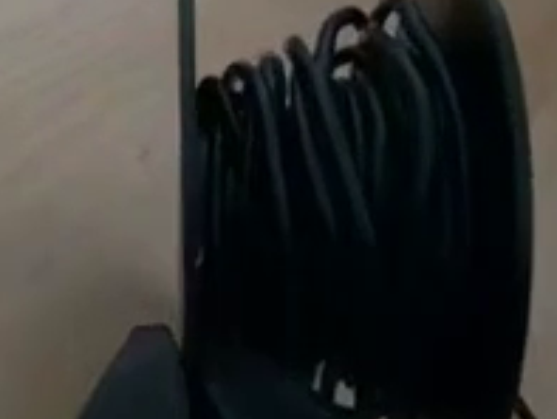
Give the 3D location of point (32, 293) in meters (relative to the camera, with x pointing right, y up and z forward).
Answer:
(-0.039, -0.013, 0.142)

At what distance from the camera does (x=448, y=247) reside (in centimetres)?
11.5

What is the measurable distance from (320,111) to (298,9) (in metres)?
0.123

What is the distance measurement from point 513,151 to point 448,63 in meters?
0.016

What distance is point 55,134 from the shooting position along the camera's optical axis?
0.547ft

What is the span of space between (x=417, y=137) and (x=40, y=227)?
67 millimetres

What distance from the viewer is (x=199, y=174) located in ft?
0.365

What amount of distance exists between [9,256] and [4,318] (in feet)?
0.041

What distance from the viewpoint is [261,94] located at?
118 mm

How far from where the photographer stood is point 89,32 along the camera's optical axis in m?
0.191

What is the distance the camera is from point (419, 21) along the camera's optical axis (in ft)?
0.419

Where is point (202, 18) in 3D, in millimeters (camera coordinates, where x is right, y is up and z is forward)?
(-18, 44, 213)

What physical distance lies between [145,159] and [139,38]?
3.7 cm

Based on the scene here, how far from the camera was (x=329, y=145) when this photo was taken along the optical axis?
0.374 feet

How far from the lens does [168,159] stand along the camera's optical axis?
0.177 metres

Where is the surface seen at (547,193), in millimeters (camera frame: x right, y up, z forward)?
(61, 4, 227)

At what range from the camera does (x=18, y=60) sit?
0.175 meters
